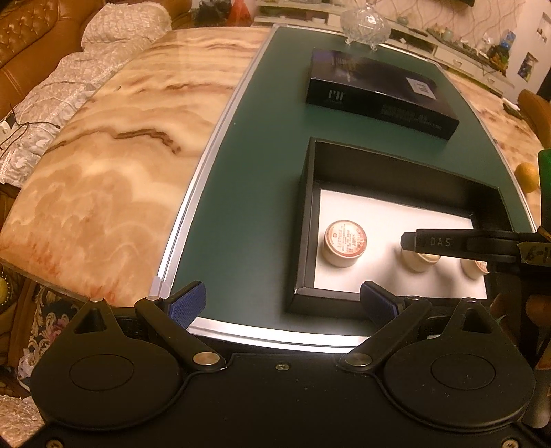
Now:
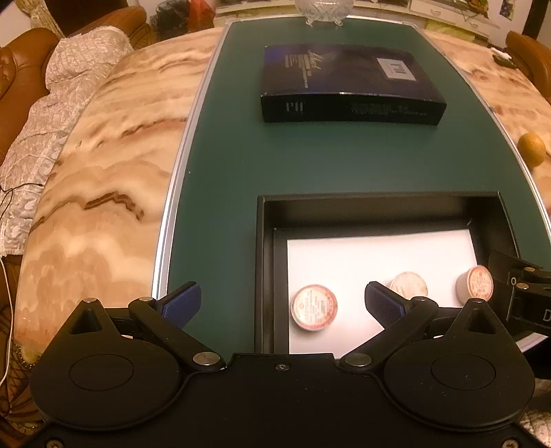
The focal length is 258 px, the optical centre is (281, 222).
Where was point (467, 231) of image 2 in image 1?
[469, 220]
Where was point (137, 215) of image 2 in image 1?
[174, 150]
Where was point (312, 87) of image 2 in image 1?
[353, 83]
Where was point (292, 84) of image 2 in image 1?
[337, 78]
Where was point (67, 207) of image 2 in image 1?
[95, 135]
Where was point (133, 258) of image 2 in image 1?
[161, 184]
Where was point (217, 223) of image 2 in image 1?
[257, 166]
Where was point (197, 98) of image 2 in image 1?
[246, 74]
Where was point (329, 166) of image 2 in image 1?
[359, 146]
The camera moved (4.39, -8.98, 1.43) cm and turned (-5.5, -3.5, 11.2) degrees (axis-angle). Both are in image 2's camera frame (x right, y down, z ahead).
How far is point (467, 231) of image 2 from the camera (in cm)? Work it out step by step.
In image 1: (469, 220)
Lens distortion: too large to triangulate
Depth by eye: about 24.9 cm
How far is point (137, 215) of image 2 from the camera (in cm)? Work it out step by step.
In image 1: (174, 150)
Lens distortion: too large to triangulate
Depth by eye: about 30.2 cm
